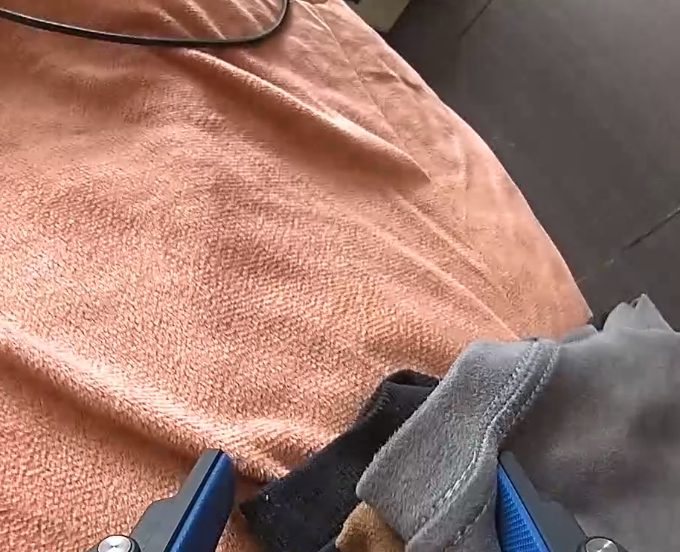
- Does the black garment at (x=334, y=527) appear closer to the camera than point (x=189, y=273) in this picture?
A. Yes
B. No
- A. Yes
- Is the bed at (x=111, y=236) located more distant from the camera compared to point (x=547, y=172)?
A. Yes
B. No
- B. No
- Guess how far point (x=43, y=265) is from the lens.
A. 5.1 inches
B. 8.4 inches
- A. 5.1 inches
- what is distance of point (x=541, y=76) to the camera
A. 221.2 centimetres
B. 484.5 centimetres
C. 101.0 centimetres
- C. 101.0 centimetres
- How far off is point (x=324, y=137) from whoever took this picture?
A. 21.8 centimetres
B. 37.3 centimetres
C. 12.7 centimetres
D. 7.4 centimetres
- A. 21.8 centimetres
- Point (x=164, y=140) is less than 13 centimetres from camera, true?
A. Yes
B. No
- B. No
